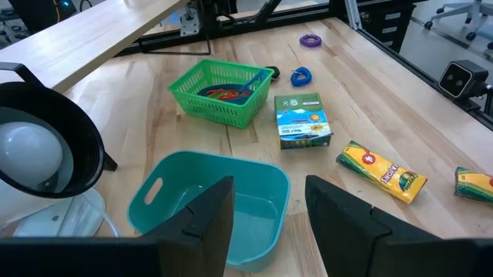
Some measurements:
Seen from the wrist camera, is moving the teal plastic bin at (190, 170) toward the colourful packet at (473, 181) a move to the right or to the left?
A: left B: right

B

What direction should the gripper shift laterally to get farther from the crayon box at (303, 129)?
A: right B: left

B

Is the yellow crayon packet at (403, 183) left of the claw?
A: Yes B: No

B

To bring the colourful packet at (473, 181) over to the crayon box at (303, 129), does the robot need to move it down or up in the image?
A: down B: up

B

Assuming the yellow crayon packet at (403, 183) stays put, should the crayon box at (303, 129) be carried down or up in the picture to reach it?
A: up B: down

B

